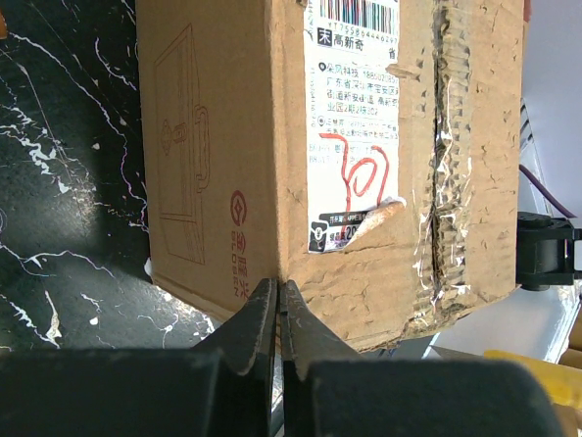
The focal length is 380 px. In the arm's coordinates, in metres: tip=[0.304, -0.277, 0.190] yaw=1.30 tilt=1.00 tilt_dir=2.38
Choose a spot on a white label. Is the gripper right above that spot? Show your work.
White label: pixel (351, 34)
Where the gripper would land: (227, 276)
Offset right in the picture ≈ 0.026 m
Offset up in the picture ≈ 0.102 m
Picture right, in the arm's axes = (cos(yaw), sin(yaw)) = (cos(1.30), sin(1.30)) = (0.267, 0.964)
Picture up, in the arm's axes = (-sin(yaw), cos(yaw)) = (-0.964, 0.267)
Move = offset right * picture right + offset up * picture up = 0.026 * (0.267, 0.964) + 0.102 * (-0.964, 0.267) = (-0.091, 0.052) m
New position = tip + move = (0.304, -0.277) + (-0.091, 0.052) = (0.213, -0.225) m
Length of the move = sqrt((-0.091)^2 + 0.052^2) = 0.105 m
Lined up (within 0.02 m)? 0.105 >= 0.02, so no
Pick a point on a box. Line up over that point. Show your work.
Box: pixel (274, 169)
Where the gripper would land: (227, 276)
Offset right in the picture ≈ -0.007 m (as if seen from straight overhead; perspective puts the point's pixel right of the landing spot)
Offset up in the picture ≈ 0.045 m
Picture right, in the arm's axes = (cos(yaw), sin(yaw)) = (cos(1.30), sin(1.30)) = (0.267, 0.964)
Picture up, in the arm's axes = (-sin(yaw), cos(yaw)) = (-0.964, 0.267)
Move = offset right * picture right + offset up * picture up = -0.007 * (0.267, 0.964) + 0.045 * (-0.964, 0.267) = (-0.045, 0.005) m
New position = tip + move = (0.304, -0.277) + (-0.045, 0.005) = (0.259, -0.272) m
Length of the move = sqrt((-0.045)^2 + 0.005^2) = 0.045 m
Lined up already (within 0.02 m)? 0.045 >= 0.02, so no
